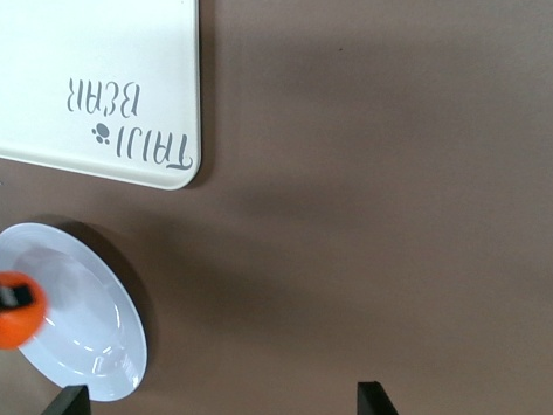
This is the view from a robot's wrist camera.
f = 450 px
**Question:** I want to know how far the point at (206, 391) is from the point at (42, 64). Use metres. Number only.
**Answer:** 0.360

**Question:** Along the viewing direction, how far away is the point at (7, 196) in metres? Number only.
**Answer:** 0.489

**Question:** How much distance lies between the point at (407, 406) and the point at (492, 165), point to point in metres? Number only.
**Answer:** 0.215

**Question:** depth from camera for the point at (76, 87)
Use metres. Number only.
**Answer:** 0.399

